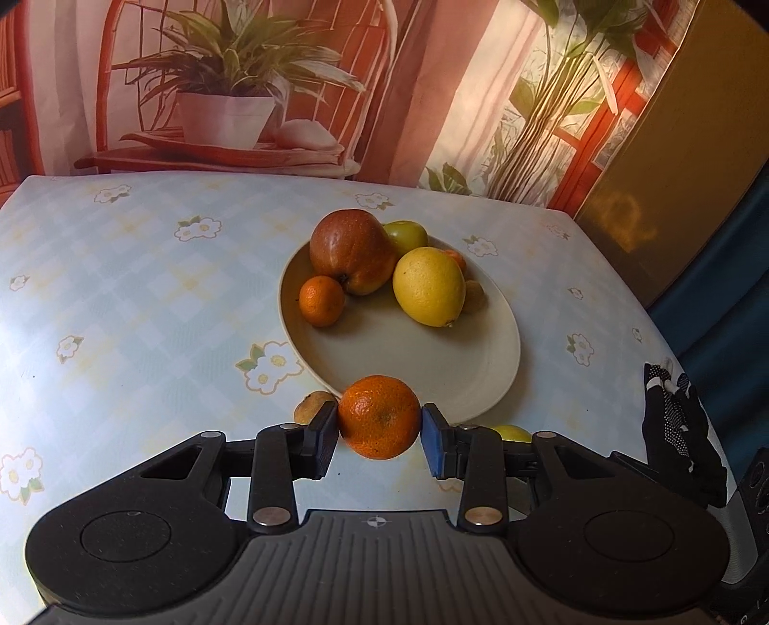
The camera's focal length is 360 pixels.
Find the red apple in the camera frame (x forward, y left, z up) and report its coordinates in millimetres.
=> (256, 19, 54)
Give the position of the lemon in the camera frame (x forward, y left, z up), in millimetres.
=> (259, -37, 28)
